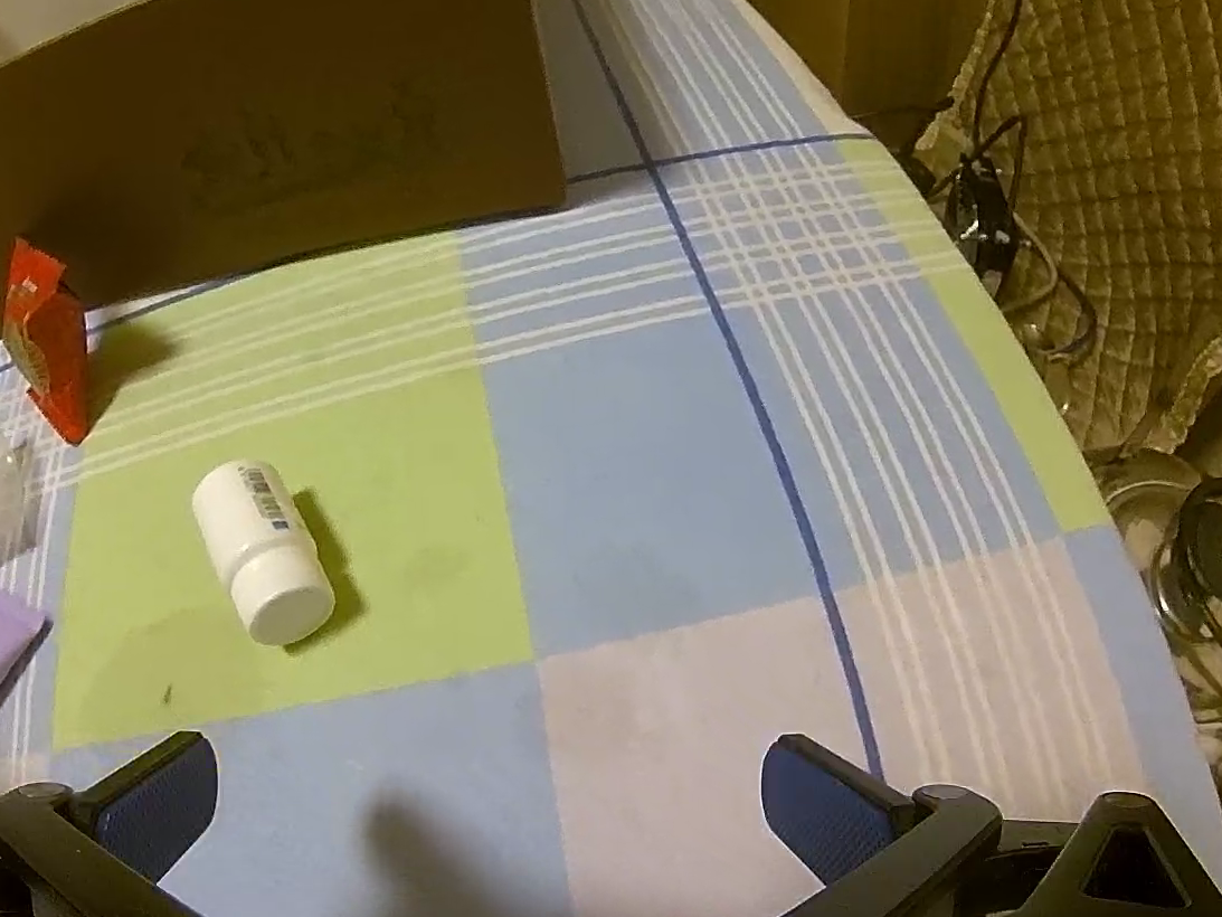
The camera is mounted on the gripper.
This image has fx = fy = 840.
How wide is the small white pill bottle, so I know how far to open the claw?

Approx. 2.7 centimeters

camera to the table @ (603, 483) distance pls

Approx. 22.7 centimeters

